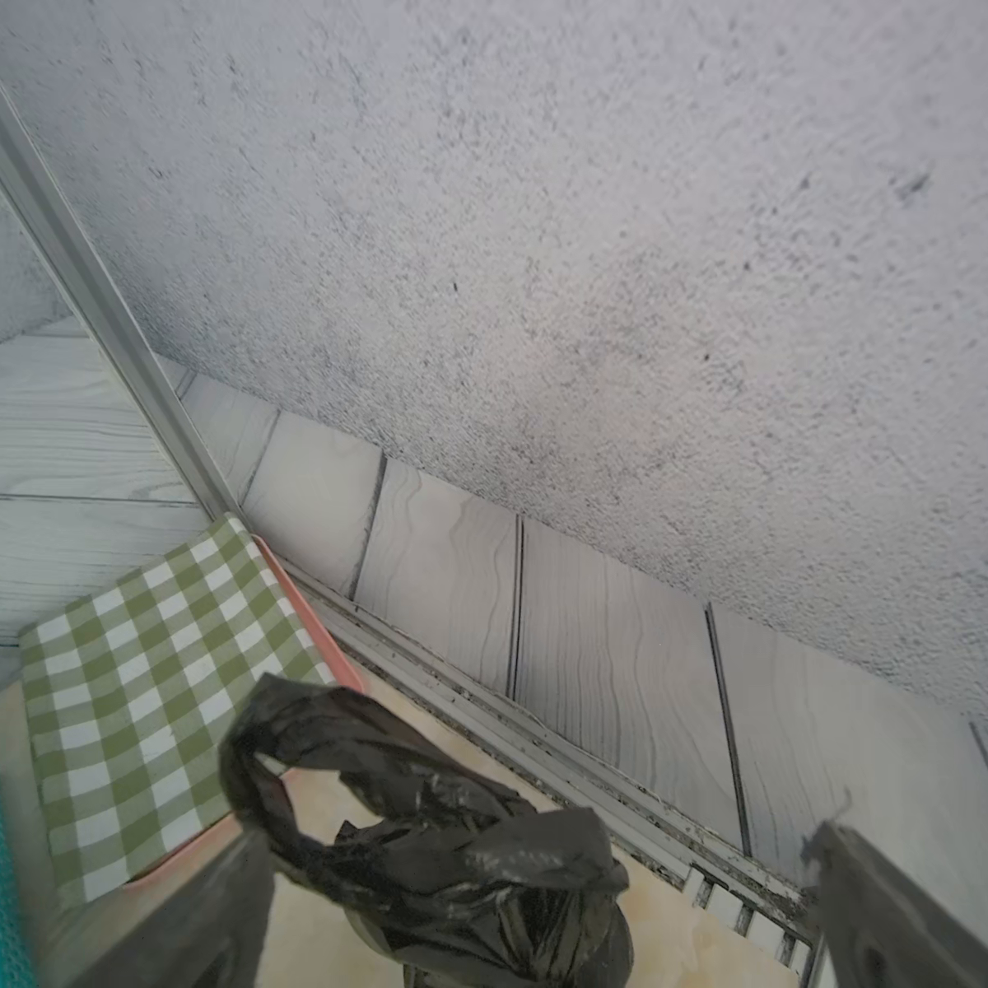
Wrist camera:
Q1. need to line the fingers up with the knot at pixel (445, 854), which way, left or right?
Options: right | left
A1. left

Q2. How far in the gripper's pointing direction does the knot at pixel (445, 854) lie beyond the fingertips (millimeters)? A rough figure will do.
A2. 16 mm

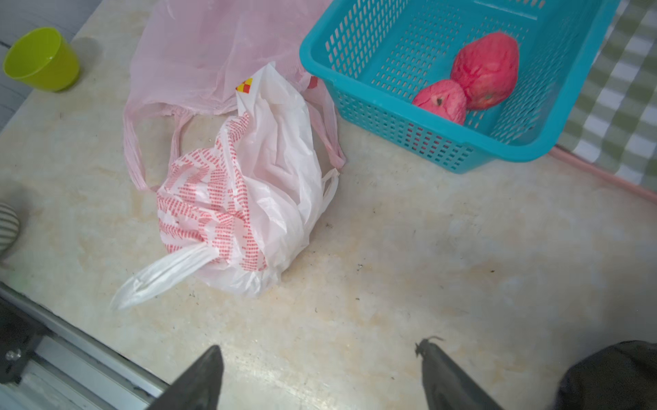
Q3. need to line the fingers up with the blue basket at pixel (511, 155), which way, left or right?
Options: left | right
A3. right

Q4. How far in the gripper's pointing direction does the white bag at pixel (270, 177) lie beyond the fingertips?
Options: 324 mm | 149 mm
A4. 149 mm

